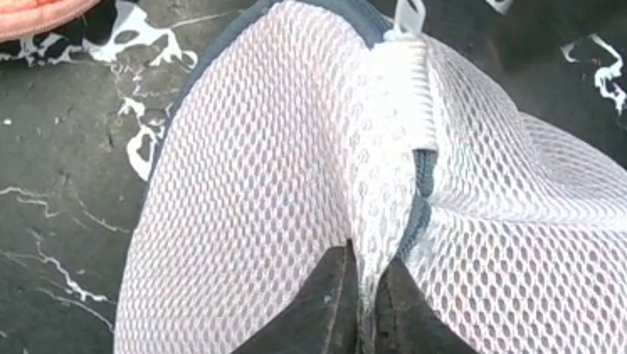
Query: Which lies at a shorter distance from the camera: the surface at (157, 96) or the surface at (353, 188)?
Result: the surface at (353, 188)
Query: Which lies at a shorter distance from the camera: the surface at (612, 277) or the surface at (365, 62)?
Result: the surface at (365, 62)
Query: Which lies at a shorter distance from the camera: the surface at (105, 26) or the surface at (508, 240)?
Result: the surface at (508, 240)
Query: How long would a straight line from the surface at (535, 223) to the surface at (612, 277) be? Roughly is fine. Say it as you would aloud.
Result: three centimetres
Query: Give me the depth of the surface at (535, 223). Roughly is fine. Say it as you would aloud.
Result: eighteen centimetres
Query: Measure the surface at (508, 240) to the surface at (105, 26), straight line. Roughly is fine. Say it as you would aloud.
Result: twenty centimetres
